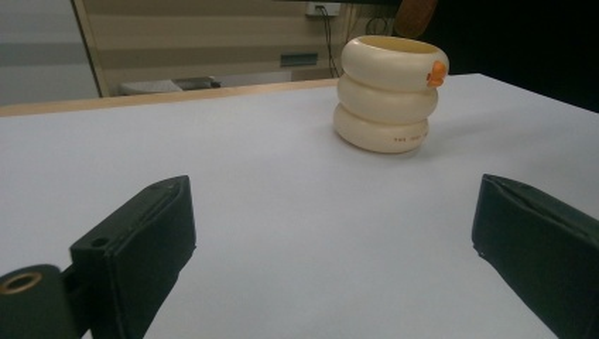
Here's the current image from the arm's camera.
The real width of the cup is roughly 96 millimetres.
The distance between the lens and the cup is 279 millimetres.
